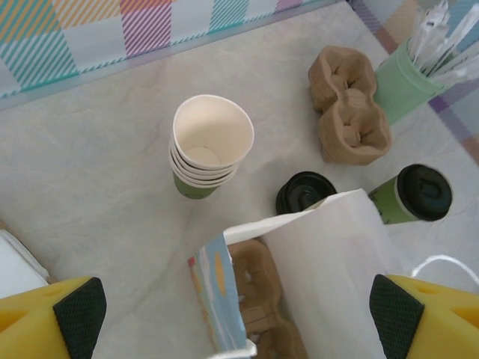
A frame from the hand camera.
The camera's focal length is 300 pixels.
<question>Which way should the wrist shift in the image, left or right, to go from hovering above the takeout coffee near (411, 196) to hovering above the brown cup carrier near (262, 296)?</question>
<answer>Left</answer>
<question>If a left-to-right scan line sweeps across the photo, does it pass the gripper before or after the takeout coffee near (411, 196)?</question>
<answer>Before</answer>
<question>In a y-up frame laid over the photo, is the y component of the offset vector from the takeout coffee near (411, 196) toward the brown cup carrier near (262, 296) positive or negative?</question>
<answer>Negative</answer>
